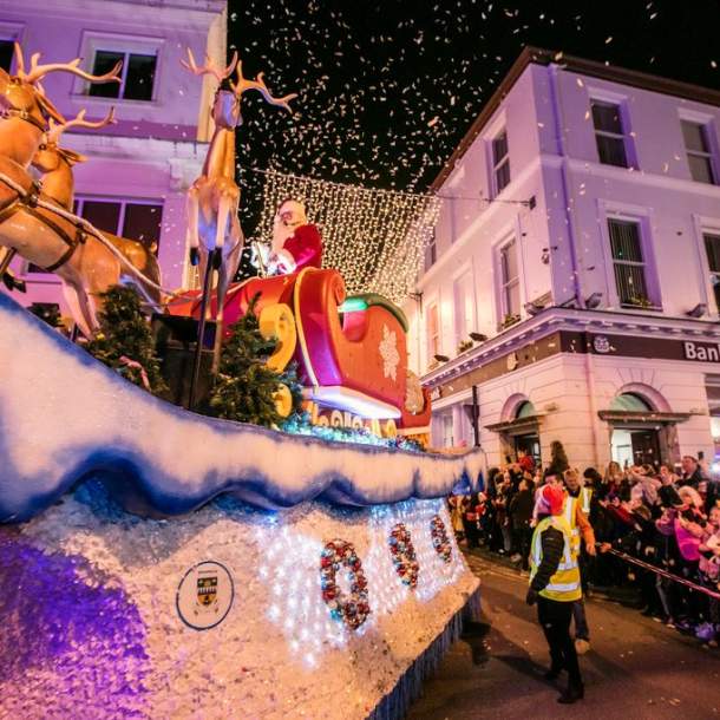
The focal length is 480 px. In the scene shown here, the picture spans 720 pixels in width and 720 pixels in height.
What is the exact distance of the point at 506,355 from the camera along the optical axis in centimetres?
1455

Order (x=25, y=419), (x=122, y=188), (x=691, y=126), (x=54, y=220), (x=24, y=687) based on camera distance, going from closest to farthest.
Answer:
(x=25, y=419), (x=24, y=687), (x=54, y=220), (x=122, y=188), (x=691, y=126)

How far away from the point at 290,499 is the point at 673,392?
523 inches

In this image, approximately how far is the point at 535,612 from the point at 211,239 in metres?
6.39

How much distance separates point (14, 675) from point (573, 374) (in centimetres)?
1217

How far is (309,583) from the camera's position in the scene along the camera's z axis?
2.85 m

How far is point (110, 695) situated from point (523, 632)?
526 centimetres

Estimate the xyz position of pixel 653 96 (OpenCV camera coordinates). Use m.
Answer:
(9.22, -8.30, 14.98)

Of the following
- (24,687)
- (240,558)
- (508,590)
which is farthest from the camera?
(508,590)

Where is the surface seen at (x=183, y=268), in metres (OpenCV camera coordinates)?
(-3.63, -1.88, 9.79)

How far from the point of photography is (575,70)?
14430 millimetres

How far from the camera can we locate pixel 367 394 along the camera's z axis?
4.59 meters

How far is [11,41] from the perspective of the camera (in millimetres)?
10406

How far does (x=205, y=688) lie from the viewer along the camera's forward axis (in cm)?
212

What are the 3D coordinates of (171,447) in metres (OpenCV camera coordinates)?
(-0.71, 0.33, 1.79)

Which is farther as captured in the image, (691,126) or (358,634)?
(691,126)

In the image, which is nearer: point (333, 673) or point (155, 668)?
point (155, 668)

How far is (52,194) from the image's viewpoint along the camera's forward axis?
399 centimetres

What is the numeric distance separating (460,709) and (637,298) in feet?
40.4

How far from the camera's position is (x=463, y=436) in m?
17.2

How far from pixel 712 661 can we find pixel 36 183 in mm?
7680

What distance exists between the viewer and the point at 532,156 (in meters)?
13.9

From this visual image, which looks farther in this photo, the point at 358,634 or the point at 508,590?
the point at 508,590
